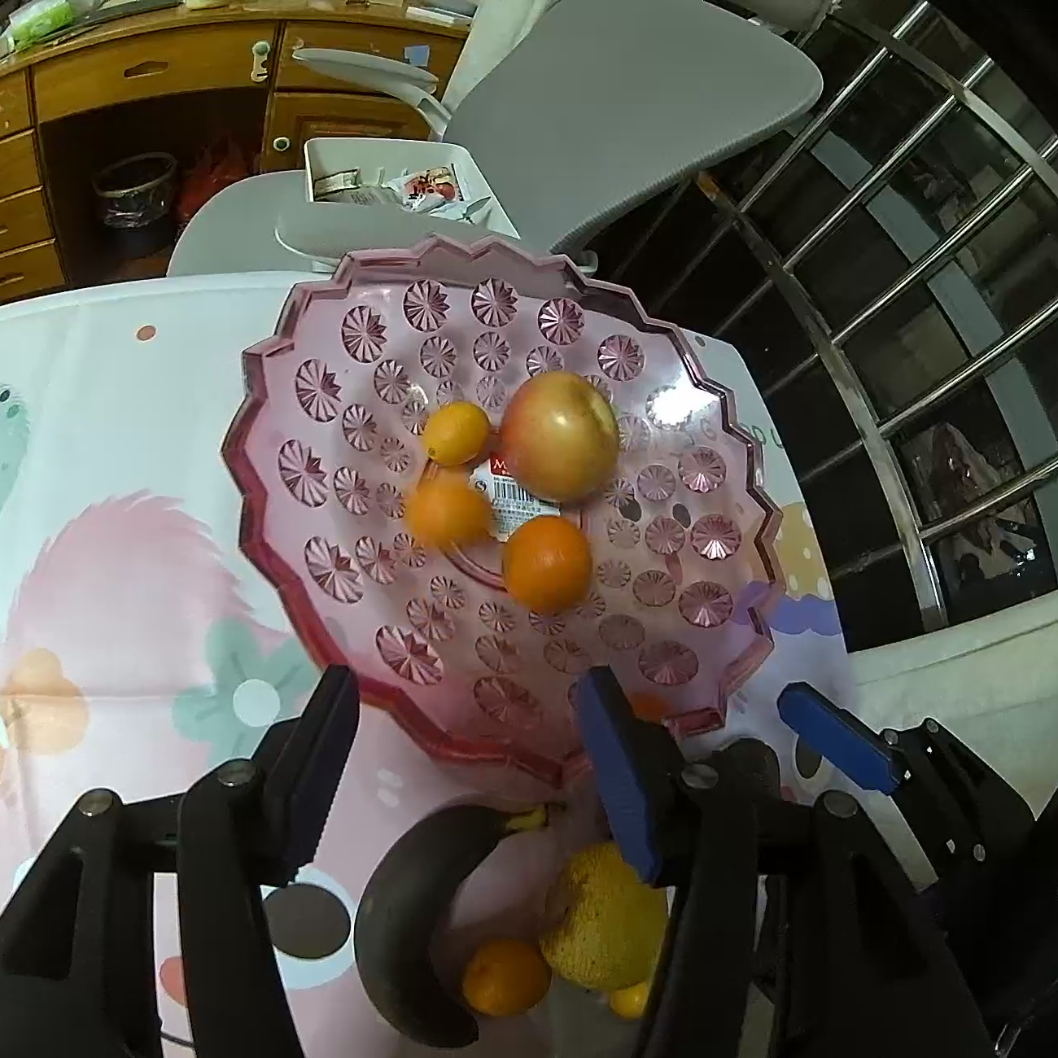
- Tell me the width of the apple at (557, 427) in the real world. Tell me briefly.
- The apple at (557, 427) is roughly 6 centimetres across.
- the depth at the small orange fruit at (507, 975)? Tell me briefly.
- Looking through the camera, the small orange fruit at (507, 975) is about 15 centimetres away.
